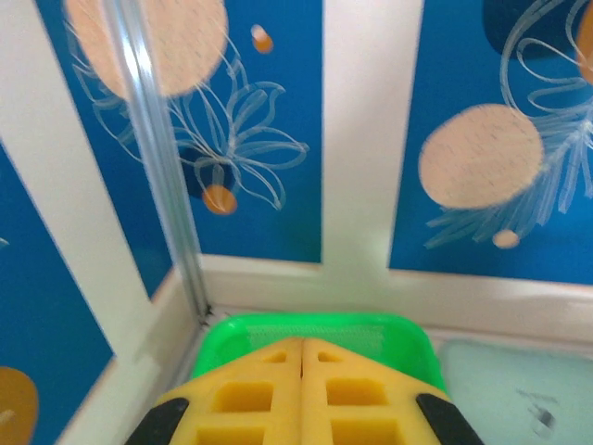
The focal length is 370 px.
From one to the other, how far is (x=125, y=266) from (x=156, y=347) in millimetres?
194

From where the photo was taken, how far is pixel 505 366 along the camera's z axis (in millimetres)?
553

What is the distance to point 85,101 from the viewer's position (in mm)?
450

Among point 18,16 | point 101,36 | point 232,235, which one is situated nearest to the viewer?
point 18,16

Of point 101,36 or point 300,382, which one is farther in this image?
point 101,36

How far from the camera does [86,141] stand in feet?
1.499

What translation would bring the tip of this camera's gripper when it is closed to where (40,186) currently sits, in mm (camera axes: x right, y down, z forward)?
(-282, -73, 301)

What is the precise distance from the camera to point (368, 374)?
72 millimetres

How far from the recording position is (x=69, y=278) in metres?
0.446

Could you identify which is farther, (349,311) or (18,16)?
(349,311)

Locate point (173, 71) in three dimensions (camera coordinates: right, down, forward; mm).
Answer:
(-186, -226, 546)

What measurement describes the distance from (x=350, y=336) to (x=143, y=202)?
1.385 ft

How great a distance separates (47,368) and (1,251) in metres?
0.157

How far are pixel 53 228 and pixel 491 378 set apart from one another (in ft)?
2.058

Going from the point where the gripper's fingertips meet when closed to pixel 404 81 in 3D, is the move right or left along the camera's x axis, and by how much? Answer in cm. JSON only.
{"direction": "right", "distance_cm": 14.7}

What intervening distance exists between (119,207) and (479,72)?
21.07 inches

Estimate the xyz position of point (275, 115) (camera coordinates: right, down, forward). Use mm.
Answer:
(-33, -163, 559)

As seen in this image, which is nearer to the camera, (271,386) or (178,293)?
(271,386)

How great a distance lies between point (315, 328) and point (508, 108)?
45.5 cm

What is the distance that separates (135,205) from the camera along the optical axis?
0.571 metres

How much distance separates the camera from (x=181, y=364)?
0.709 metres

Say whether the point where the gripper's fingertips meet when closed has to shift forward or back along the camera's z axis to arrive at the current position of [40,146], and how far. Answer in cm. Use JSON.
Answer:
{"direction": "forward", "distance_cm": 29.8}

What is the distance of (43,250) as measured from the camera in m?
0.405

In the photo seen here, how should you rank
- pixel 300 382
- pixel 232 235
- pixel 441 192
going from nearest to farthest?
pixel 300 382, pixel 441 192, pixel 232 235

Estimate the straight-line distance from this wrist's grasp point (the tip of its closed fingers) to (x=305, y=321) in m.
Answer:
0.563

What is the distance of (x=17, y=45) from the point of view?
360 millimetres

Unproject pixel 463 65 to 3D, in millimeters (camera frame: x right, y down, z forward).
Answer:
(220, -207, 478)
